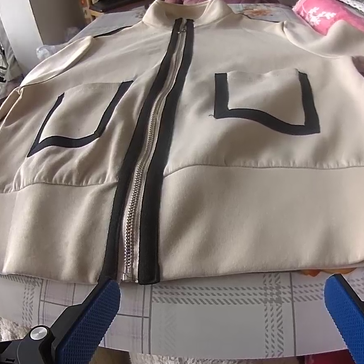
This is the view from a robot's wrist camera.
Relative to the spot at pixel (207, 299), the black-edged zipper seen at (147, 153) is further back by 6.4 centimeters.
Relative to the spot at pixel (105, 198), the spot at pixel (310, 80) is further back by 6.4 centimeters.
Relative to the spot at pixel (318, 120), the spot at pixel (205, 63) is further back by 9.8 centimeters.
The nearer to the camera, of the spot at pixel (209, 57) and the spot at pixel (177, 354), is the spot at pixel (177, 354).
